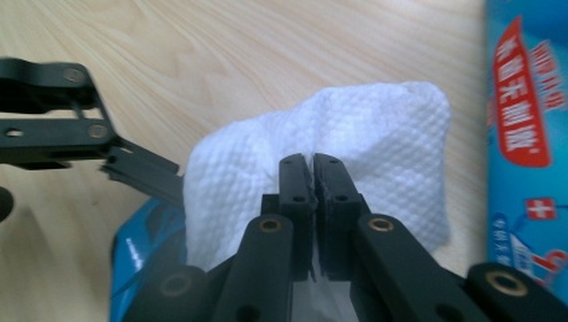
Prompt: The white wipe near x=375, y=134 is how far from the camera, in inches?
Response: From where the picture was taken, the white wipe near x=375, y=134 is about 3.7 inches away.

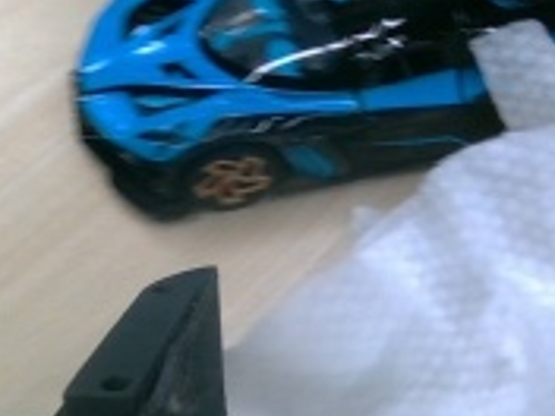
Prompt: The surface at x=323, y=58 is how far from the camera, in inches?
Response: From where the picture was taken, the surface at x=323, y=58 is about 6.3 inches away.

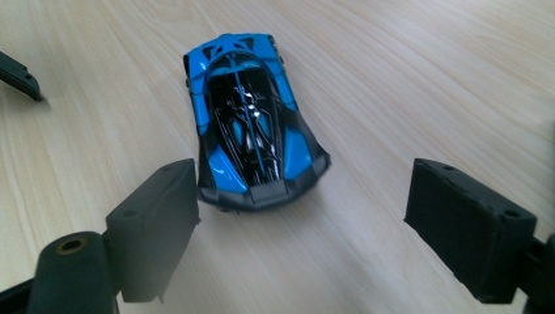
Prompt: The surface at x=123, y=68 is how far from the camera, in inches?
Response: From where the picture was taken, the surface at x=123, y=68 is about 9.2 inches away.

